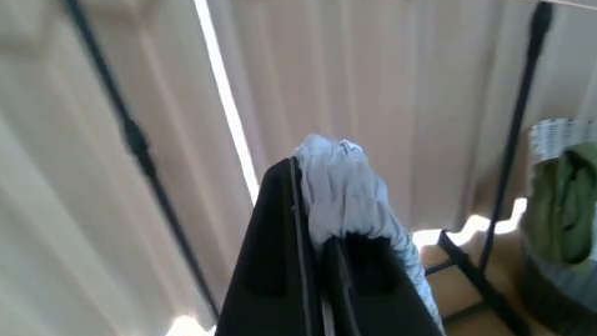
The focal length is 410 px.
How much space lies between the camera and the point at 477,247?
133.2 cm

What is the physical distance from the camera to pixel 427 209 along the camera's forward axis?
1.270 meters

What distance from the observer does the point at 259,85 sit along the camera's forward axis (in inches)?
33.20

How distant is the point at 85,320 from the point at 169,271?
0.980 feet

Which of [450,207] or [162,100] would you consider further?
[450,207]

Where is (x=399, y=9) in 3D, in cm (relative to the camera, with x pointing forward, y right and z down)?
(83.1, 19.6, -31.2)

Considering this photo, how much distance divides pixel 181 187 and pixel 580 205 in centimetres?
83.2

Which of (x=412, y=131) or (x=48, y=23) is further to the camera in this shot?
(x=412, y=131)

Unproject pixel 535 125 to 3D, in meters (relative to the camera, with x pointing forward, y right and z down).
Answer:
(1.094, 0.610, -0.109)

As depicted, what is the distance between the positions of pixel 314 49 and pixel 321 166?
728mm

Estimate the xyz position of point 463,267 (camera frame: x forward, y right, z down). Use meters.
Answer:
(1.277, 0.510, 0.310)

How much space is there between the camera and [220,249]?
111.9 centimetres

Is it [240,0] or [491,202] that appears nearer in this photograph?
[240,0]

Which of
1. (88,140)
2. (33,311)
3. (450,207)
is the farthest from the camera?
(450,207)

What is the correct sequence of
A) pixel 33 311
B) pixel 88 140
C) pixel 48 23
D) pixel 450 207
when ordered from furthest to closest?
pixel 450 207, pixel 33 311, pixel 88 140, pixel 48 23

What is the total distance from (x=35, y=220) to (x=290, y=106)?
0.617 meters

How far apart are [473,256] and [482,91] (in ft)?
1.797

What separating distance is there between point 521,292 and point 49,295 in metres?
1.280

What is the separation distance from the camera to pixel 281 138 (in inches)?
37.29

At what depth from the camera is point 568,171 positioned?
85.1cm

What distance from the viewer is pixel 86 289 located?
1027mm

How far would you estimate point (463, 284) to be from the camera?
1248 mm

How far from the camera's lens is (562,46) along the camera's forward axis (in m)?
1.048
